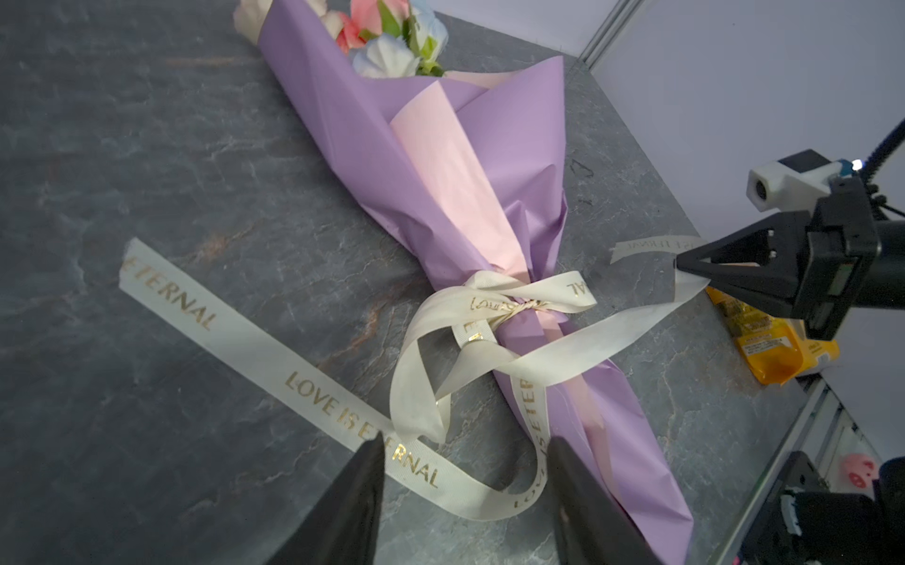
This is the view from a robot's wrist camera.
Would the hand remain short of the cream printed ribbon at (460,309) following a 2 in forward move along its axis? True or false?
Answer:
True.
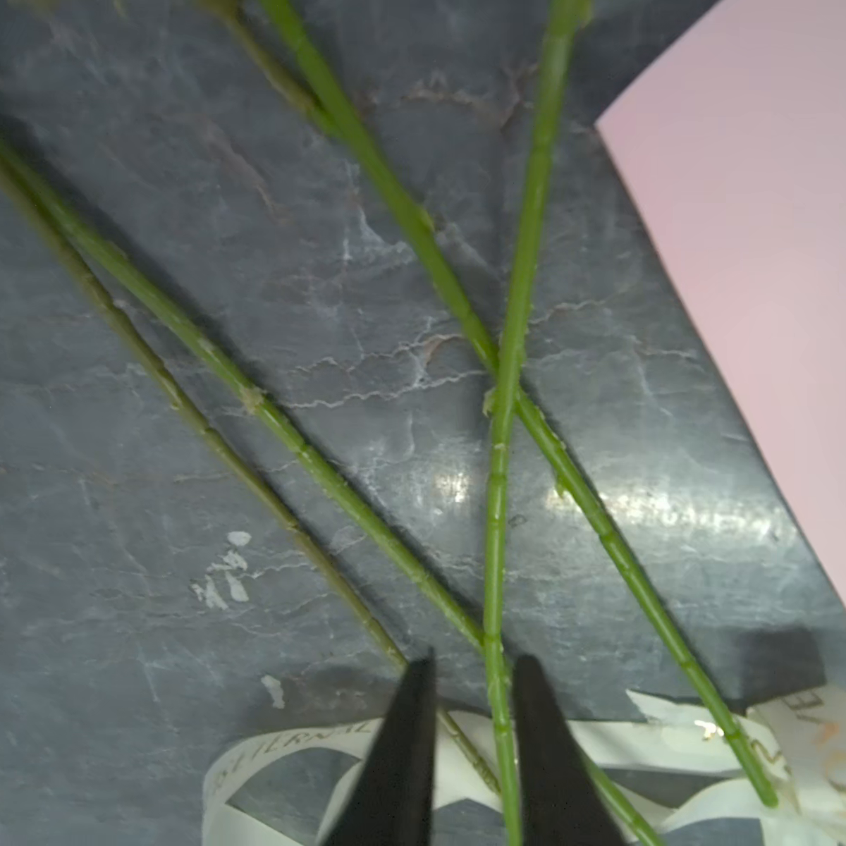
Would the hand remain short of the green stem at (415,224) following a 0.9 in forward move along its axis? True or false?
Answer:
True.
